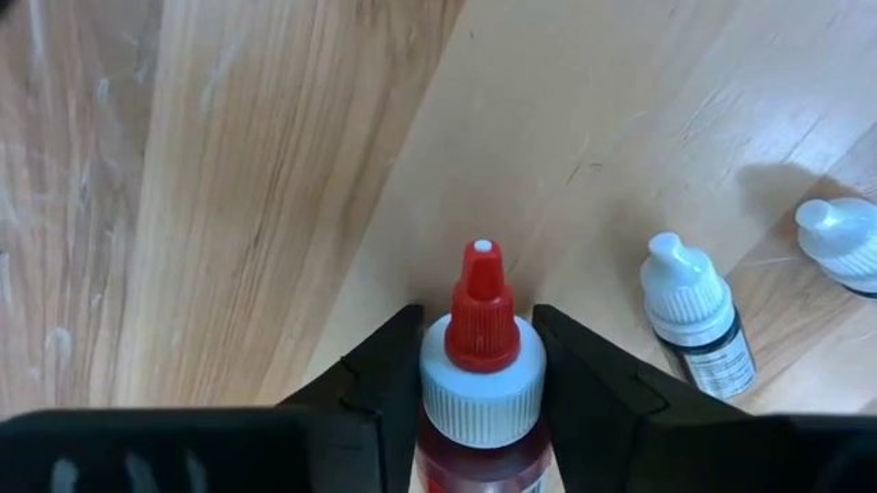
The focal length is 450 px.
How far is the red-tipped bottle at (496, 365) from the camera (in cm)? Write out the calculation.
Physical span ≈ 2.4 cm
Edge pixels: (421, 365), (544, 365)
Span in pixels = 544 - 421 = 123 px
Distance from the camera = focal length * physical span / span in pixels = 450 * 2.4 / 123 = 8.8 cm
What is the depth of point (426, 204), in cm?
9.3
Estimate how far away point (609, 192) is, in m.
0.095
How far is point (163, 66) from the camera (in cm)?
7.3
